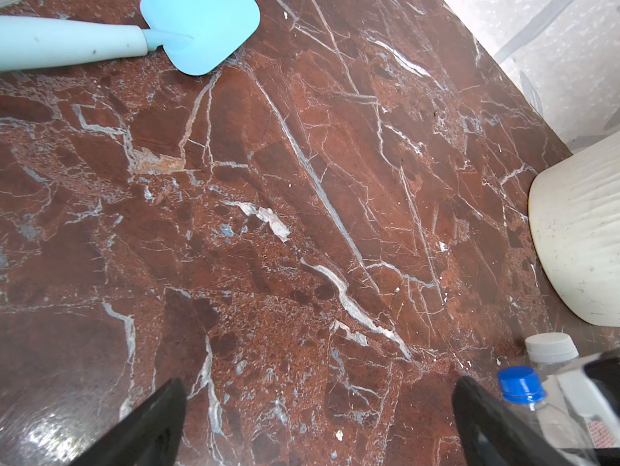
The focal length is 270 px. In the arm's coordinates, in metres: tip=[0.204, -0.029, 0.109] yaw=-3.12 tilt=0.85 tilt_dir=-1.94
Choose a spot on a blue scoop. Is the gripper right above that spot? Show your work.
Blue scoop: at (199, 29)
Going straight down, the gripper lands at: (254, 364)
Error right in the picture ≈ -0.064 m
Error up in the picture ≈ 0.241 m
Picture right, in the arm's axes = (cos(yaw), sin(yaw)) = (cos(-3.12), sin(-3.12)) = (-1.000, -0.022)
Picture up, in the arm's axes = (-sin(yaw), cos(yaw)) = (0.022, -1.000)
Move = error right × picture right + error up × picture up = -0.064 × (-1.000, -0.022) + 0.241 × (0.022, -1.000) = (0.069, -0.240) m
New position = tip + move = (0.204, -0.029) + (0.069, -0.240) = (0.273, -0.269) m
Distance to move = √(0.069² + (-0.240)²) = 0.250 m
Lined up (within 0.02 m)? 0.250 ≥ 0.02, so no
